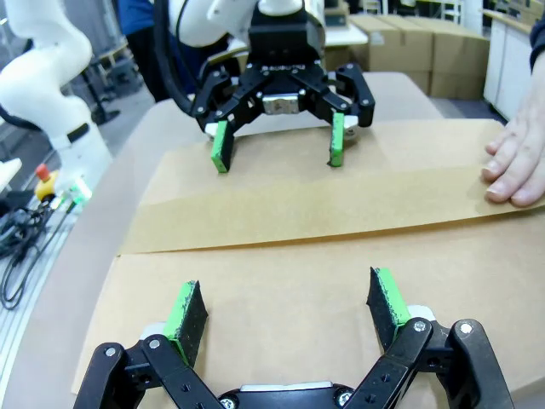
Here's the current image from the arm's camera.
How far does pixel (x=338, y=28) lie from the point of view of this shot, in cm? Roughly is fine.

119 cm

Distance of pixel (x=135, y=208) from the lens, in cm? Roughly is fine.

40 cm

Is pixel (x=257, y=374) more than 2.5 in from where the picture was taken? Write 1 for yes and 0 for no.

1

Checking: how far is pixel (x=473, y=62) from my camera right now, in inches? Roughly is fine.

79 in

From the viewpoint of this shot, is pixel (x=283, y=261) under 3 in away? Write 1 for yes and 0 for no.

0

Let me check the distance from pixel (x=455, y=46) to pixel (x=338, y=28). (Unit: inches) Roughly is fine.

59 in

